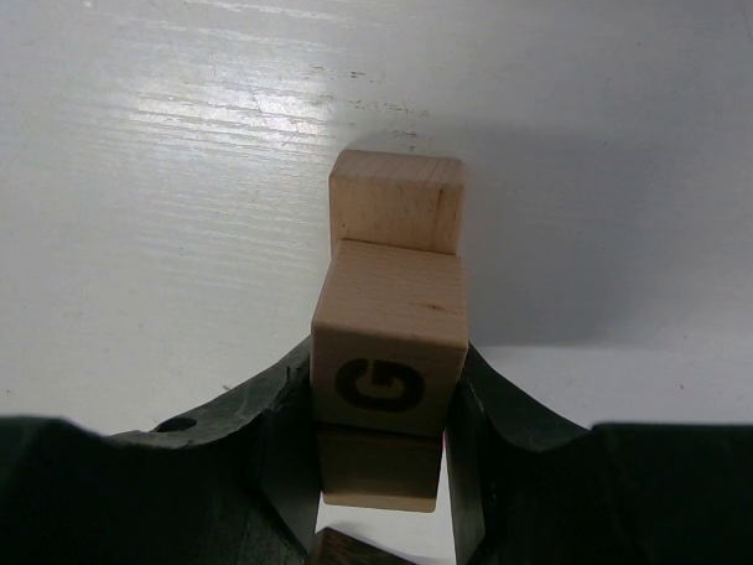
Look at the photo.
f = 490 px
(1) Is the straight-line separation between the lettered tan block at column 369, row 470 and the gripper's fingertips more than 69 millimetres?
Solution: No
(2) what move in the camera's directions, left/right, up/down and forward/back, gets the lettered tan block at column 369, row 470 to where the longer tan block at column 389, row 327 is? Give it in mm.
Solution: Right 5 millimetres / up 35 millimetres / back 20 millimetres
